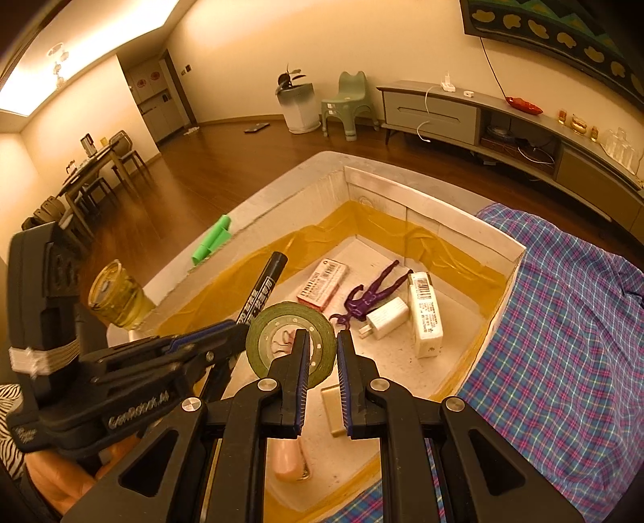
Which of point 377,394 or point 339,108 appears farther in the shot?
point 339,108

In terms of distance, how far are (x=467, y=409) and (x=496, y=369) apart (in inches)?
8.44

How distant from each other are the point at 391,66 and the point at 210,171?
5.766ft

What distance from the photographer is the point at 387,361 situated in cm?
24.5

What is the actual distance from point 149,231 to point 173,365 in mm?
1963

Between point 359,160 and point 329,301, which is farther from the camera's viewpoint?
point 359,160

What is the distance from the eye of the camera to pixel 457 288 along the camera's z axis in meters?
0.25

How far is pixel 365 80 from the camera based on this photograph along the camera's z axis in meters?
1.45

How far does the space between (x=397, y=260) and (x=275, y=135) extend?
236.1 centimetres

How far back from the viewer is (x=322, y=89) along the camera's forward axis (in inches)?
70.99

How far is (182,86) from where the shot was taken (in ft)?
10.68

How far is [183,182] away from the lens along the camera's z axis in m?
2.00

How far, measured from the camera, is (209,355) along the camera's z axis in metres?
0.13

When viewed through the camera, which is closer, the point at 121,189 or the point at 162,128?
the point at 121,189

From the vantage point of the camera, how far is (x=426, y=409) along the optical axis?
68 mm

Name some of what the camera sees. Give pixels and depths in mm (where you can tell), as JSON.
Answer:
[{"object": "plaid cloth", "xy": [564, 341]}, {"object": "container", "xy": [442, 213], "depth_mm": 209}, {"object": "tape roll", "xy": [265, 334], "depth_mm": 124}, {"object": "marker", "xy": [265, 281], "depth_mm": 181}]

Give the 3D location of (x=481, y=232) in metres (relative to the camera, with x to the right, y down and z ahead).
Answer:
(0.141, -0.036, 0.185)

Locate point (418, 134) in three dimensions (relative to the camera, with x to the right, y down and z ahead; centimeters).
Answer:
(58.8, -84.1, 125.2)
